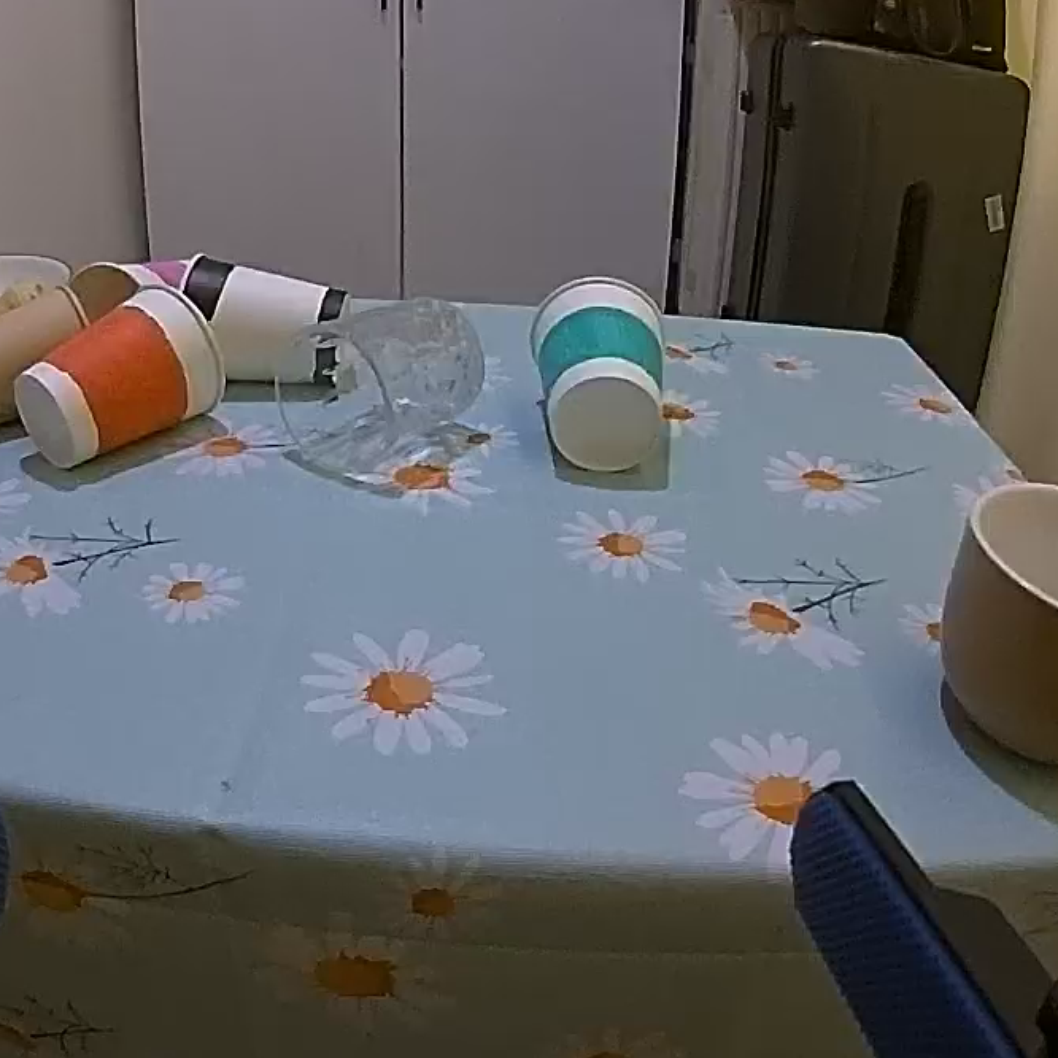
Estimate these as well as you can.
Which direction, left or right, would you tug the orange-sleeved cup seen at (145, 366) to get it farther from the middle of the image? Answer: Left
From the camera's spot, on which side of the orange-sleeved cup seen at (145, 366) should I tell someone to look for the teal-banded cup seen at (594, 337), right or left? Answer: Right
